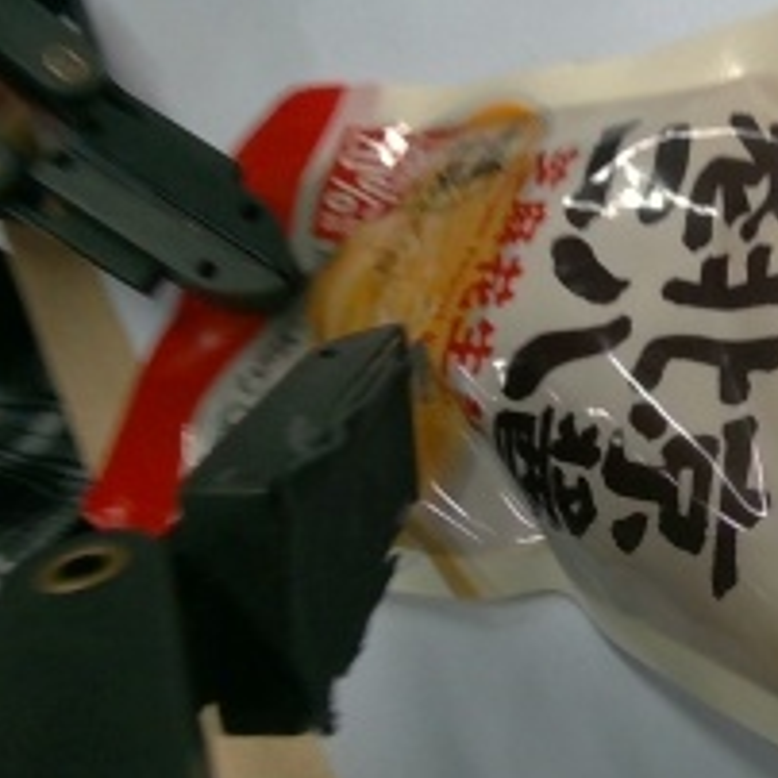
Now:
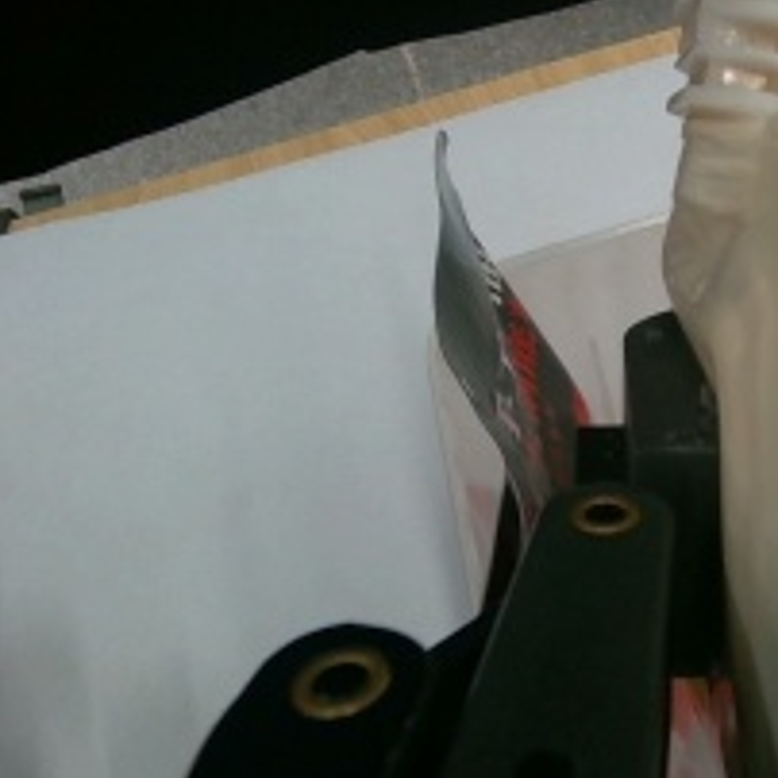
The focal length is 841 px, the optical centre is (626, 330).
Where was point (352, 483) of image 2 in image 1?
out of view
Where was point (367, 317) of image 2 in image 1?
out of view
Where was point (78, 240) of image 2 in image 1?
out of view
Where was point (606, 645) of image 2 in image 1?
on the gripper
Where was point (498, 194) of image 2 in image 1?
out of view
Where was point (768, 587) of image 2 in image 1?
moved
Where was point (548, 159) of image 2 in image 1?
out of view
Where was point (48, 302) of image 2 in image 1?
out of view
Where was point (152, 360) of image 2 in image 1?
out of view
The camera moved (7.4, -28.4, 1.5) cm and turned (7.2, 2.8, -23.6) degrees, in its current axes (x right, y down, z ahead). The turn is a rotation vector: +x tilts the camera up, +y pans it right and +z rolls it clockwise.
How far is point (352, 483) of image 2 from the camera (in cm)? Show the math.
Same point in image 1: out of view, so can't triangulate
Estimated depth ≈ 28.1 cm
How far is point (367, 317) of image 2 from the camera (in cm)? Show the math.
Same point in image 1: out of view, so can't triangulate
Estimated depth ≈ 31.9 cm
